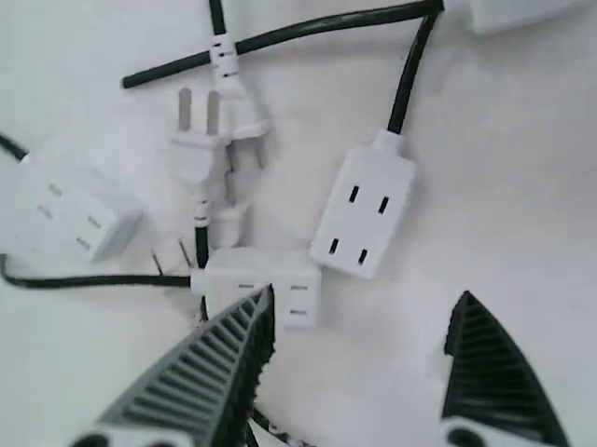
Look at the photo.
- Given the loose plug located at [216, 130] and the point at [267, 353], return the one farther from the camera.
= loose plug located at [216, 130]
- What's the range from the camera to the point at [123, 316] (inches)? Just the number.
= 9.5
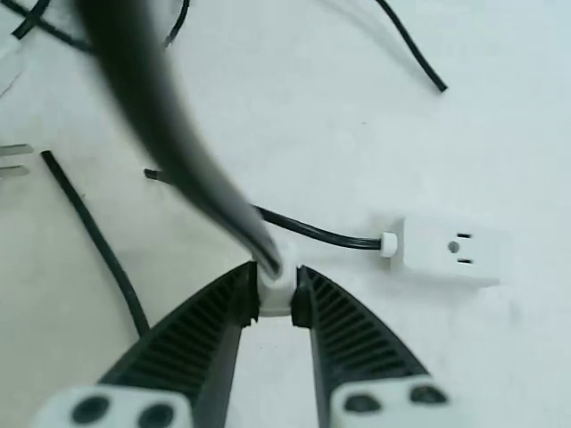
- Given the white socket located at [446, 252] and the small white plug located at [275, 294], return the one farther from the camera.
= white socket
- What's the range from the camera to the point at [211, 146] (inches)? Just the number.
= 8.4
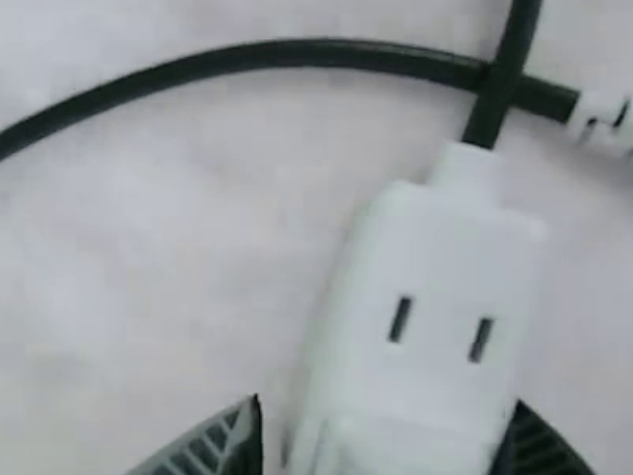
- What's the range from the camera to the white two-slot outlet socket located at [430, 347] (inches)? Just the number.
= 4.8
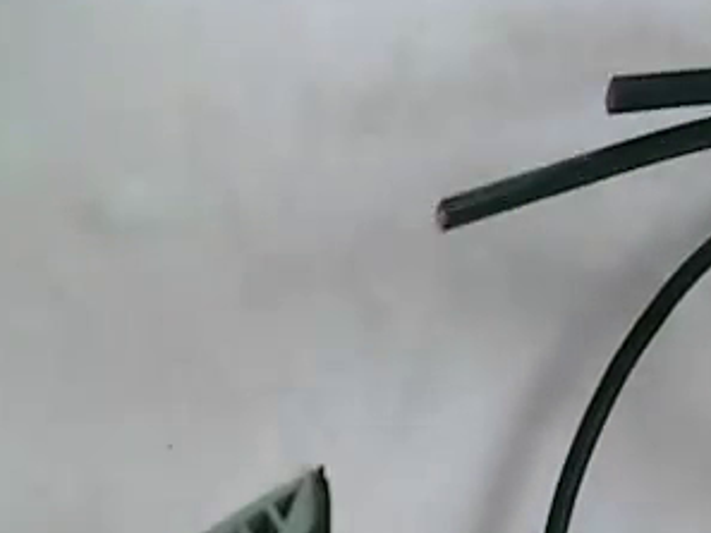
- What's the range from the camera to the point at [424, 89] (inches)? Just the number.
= 6.5
